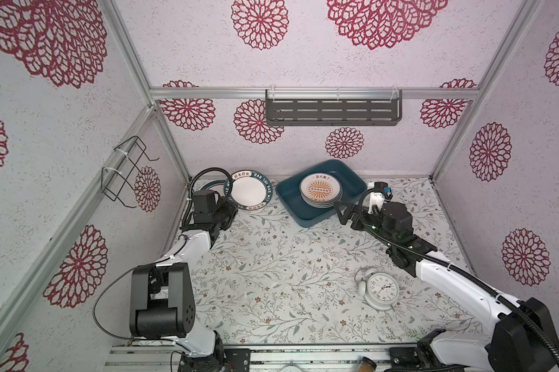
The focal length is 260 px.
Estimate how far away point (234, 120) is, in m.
1.057
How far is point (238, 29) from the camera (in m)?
0.814
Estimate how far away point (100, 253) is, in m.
0.745
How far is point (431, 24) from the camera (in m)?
0.806
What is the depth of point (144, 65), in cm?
89.1
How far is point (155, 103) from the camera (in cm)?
96.3
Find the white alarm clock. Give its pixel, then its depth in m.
(380, 290), 0.851 m
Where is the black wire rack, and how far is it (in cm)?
(117, 182), 77.3 cm
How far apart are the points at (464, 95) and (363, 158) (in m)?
0.447
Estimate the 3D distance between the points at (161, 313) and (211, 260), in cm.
52.2
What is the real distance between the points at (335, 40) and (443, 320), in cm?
95.9
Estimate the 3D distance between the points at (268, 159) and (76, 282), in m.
0.797
